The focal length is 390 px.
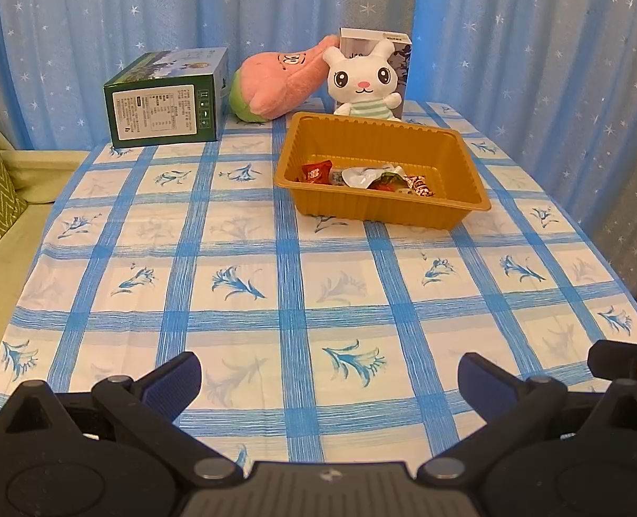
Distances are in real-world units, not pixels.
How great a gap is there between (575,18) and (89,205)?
3.521 ft

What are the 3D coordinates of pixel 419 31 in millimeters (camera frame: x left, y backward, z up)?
(-240, -819, 553)

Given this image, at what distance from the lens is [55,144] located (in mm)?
1114

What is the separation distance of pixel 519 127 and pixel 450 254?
647 mm

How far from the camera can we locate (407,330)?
1.270 feet

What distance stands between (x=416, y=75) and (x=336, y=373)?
2.684 ft

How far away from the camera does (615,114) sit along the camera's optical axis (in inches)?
32.47

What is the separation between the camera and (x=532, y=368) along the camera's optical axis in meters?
0.349

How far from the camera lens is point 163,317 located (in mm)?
380

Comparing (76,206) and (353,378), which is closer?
(353,378)

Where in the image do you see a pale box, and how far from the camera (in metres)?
(375,37), 0.642 metres

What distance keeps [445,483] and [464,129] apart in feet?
2.810

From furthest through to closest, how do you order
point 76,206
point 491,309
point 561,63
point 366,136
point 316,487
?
point 561,63
point 366,136
point 76,206
point 491,309
point 316,487

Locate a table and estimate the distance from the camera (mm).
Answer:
(288, 296), 414 mm

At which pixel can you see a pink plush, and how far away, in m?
(277,80), 0.669 m

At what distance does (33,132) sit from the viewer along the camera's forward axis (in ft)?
3.540

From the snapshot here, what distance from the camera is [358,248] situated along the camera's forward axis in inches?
18.78

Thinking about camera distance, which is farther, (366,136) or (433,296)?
(366,136)

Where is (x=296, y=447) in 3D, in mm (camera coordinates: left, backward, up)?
(19, -290, -152)

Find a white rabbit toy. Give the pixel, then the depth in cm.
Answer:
(364, 80), 61.6 cm

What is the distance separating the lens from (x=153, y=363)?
1.111 feet

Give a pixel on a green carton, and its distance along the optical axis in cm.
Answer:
[167,101], 60.2 cm
